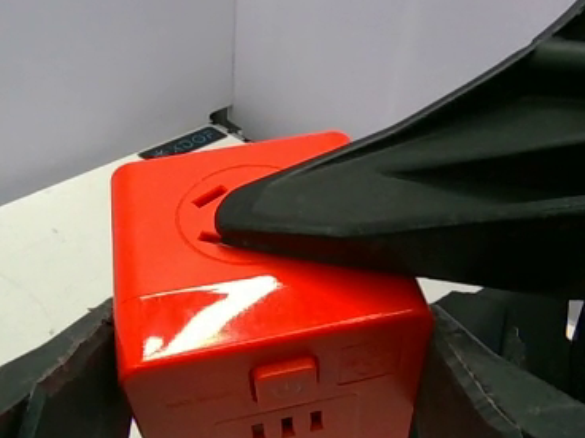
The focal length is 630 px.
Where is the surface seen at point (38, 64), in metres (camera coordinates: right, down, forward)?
(-0.243, -0.148, 0.607)

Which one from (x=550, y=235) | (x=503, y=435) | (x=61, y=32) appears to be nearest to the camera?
(x=503, y=435)

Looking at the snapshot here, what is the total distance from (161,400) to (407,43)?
55.6cm

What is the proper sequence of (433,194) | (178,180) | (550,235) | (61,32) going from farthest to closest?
(61,32) > (178,180) > (433,194) > (550,235)

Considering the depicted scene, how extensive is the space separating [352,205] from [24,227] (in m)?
0.540

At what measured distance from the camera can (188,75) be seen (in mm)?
754

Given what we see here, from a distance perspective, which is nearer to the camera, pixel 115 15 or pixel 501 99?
pixel 501 99

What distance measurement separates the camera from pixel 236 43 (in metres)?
0.784

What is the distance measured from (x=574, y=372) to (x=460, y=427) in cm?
8.4

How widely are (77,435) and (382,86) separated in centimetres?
59.3

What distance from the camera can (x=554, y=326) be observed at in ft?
0.601

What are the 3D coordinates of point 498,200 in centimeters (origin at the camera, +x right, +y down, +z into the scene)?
(3.8, -0.3, 11.4)

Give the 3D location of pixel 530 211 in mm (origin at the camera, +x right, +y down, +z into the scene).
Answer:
(37, -1, 97)

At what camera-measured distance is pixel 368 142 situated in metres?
0.132

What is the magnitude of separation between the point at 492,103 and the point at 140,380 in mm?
94

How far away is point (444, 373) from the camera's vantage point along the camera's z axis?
0.107 metres

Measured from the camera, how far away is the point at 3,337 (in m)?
0.481

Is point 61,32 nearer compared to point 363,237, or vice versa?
point 363,237

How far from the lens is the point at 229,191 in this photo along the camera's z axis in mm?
136

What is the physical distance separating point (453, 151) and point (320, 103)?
0.605 meters

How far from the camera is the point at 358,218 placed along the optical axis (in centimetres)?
11.5

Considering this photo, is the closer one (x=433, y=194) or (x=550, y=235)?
(x=550, y=235)

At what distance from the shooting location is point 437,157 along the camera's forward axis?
0.410 feet
